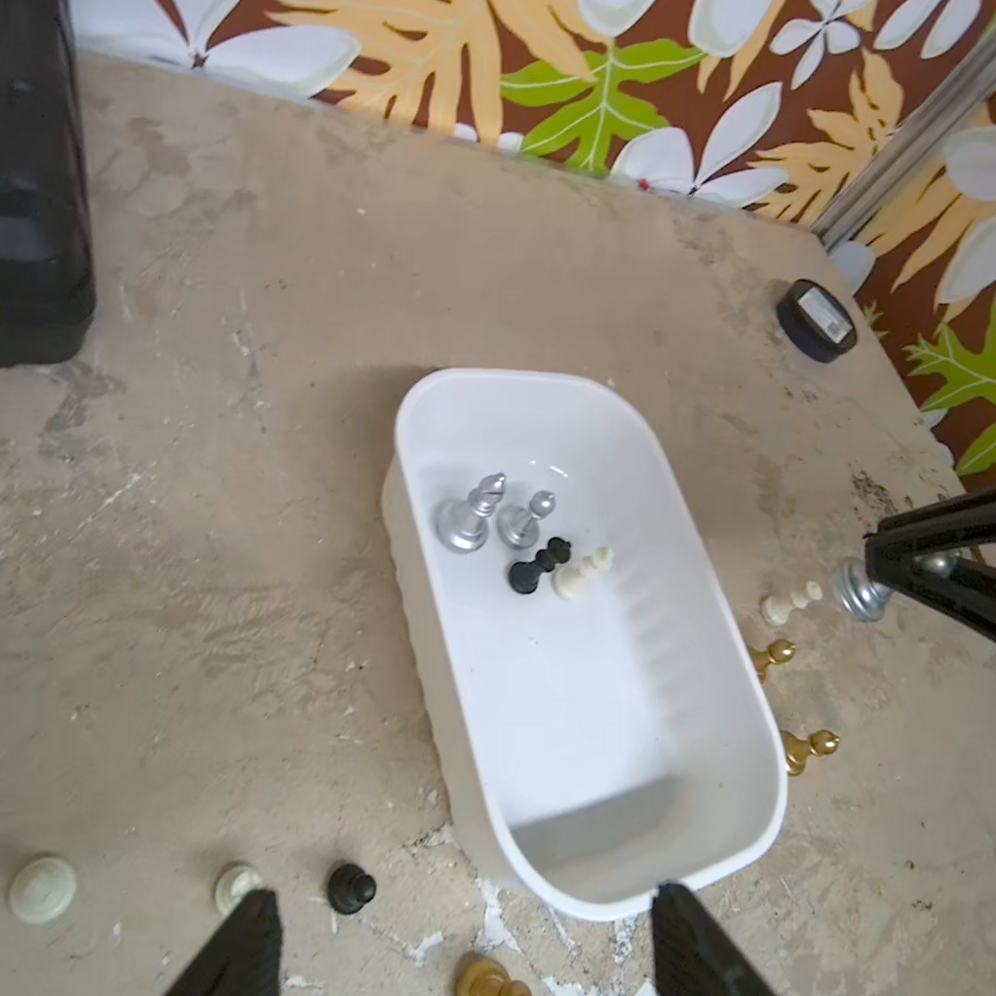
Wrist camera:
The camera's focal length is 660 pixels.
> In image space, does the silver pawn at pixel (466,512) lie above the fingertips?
Yes.
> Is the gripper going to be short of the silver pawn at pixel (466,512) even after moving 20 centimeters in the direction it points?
Yes.
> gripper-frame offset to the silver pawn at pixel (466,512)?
Left by 0.4 centimeters, then down by 5.2 centimeters, then forward by 25.9 centimeters.
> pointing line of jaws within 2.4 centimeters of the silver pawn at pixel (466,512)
No.
